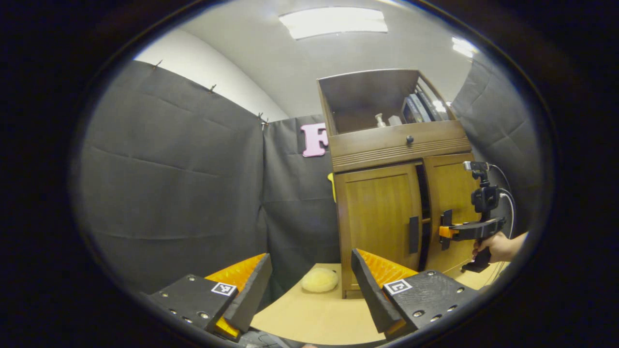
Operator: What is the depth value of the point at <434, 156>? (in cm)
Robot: ~34.8 centimetres
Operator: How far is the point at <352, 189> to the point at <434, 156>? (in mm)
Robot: ~284 millimetres
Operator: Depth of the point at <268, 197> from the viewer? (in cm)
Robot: ~106.0 centimetres
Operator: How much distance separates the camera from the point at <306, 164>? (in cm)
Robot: ~100.9 centimetres
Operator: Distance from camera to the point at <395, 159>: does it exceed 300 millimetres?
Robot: Yes
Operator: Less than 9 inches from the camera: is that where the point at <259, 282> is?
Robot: Yes
